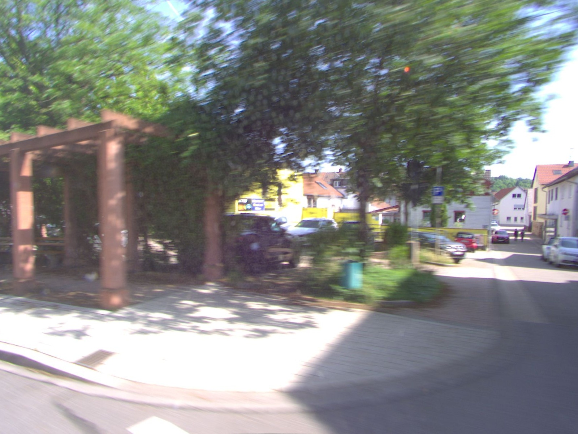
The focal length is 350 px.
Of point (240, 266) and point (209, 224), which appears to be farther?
point (240, 266)

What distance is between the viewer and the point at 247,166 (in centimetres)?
816

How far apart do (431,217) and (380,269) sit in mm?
26612

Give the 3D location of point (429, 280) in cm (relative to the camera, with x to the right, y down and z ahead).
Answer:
(438, 191, 1133)

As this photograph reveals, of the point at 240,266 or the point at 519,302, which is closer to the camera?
the point at 519,302

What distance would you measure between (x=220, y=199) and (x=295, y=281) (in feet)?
7.50

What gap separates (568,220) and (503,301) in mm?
31592

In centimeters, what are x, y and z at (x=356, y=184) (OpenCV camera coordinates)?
(321, -146, 1719)

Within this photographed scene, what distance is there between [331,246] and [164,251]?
4039 millimetres

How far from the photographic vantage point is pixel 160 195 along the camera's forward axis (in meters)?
8.15

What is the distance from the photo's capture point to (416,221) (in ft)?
127

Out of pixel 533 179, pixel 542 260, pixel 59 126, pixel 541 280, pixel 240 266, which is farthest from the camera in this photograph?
pixel 533 179

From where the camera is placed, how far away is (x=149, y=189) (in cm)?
844

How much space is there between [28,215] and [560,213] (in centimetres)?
3944

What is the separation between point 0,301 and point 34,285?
1.45 metres

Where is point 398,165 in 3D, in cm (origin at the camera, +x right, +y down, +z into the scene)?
(315, -142, 1049)

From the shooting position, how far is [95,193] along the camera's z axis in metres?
5.65

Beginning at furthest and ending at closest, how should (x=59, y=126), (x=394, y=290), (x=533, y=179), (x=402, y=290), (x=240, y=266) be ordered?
(x=533, y=179) > (x=240, y=266) > (x=402, y=290) > (x=394, y=290) > (x=59, y=126)

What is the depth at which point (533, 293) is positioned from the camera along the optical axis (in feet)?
30.9

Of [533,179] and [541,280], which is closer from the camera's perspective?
[541,280]

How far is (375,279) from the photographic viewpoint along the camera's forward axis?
7808 mm

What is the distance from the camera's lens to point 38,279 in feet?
26.7

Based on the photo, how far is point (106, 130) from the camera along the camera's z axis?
19.4ft
